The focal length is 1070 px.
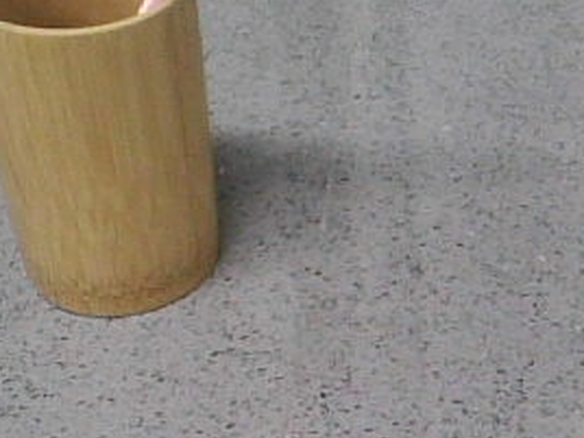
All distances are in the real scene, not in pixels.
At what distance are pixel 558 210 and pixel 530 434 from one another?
0.124 metres

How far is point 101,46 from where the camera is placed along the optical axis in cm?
33.5

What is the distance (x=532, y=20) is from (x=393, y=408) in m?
0.278

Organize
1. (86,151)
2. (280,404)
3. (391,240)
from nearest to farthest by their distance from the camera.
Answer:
(86,151), (280,404), (391,240)

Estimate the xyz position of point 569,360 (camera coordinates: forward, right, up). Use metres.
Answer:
(0.400, 0.105, -0.054)

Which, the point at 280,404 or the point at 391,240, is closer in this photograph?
the point at 280,404

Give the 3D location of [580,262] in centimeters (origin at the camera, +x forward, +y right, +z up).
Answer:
(43.9, 12.0, -1.8)

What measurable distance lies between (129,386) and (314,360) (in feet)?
0.225

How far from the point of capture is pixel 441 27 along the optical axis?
1.881ft

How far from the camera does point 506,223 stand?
0.458 meters

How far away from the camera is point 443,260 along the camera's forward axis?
442 millimetres

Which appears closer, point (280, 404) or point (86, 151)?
point (86, 151)

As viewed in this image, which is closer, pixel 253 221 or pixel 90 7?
pixel 90 7

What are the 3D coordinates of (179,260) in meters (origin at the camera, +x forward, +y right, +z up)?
(0.410, -0.042, -0.016)

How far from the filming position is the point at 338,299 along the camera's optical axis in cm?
42.5

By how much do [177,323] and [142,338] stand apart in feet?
0.048

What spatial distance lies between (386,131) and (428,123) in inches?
0.85

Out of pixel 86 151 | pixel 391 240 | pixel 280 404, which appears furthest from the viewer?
pixel 391 240

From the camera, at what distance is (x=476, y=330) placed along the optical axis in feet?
1.353

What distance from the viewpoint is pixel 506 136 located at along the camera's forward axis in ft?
1.653

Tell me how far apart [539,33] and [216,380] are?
0.284 metres

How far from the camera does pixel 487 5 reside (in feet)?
1.934

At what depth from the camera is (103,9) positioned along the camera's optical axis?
0.405 m
